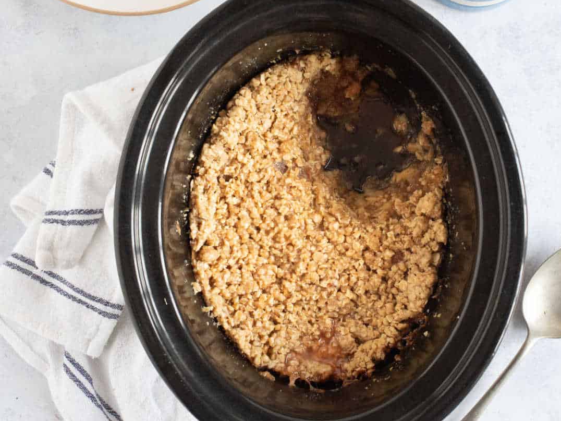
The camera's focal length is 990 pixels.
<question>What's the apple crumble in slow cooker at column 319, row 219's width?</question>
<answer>~15.7 centimetres</answer>
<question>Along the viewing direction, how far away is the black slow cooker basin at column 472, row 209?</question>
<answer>~58.1 centimetres</answer>
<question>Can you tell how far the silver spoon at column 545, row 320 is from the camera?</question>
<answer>~67.2 centimetres</answer>
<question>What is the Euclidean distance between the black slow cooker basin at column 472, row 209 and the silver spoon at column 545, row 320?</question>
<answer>~13.6 centimetres</answer>
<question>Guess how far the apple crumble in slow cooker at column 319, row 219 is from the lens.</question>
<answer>~61.6 centimetres</answer>
